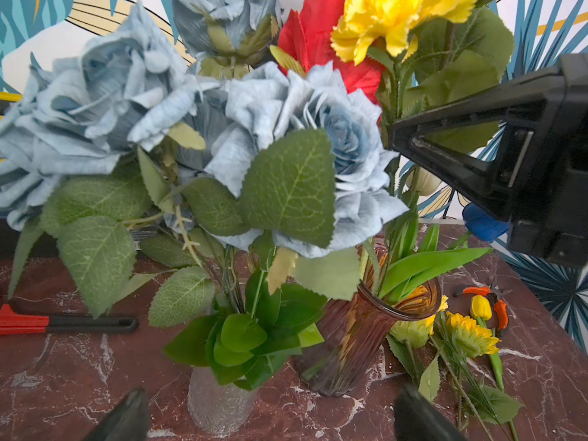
The leaf located at (x=287, y=195): how far in front of the fingers, along the direction the hand points?
[1] 1.1 inches [2] 0.6 inches
[1]

Calculate the gripper-frame translation, excluding approach, that aligns the gripper with the leaf located at (x=287, y=195).
[1] 0.2 inches to the right, 2.2 inches up [2] 0.2 inches to the right, 2.2 inches down
[1]

